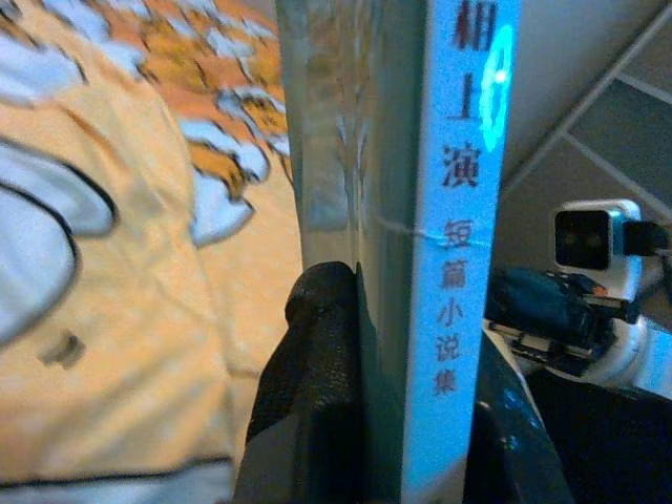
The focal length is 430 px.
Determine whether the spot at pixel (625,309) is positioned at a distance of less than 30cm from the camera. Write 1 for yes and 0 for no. 1
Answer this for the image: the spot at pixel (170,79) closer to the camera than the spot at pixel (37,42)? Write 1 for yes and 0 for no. 0
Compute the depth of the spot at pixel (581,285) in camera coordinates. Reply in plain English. From the lens, the spot at pixel (581,285) is about 26.4cm away.
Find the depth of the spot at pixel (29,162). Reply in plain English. The depth of the spot at pixel (29,162) is 30.1cm.
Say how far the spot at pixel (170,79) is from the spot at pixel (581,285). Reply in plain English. The spot at pixel (581,285) lies at a distance from the spot at pixel (170,79) of about 60.6cm.
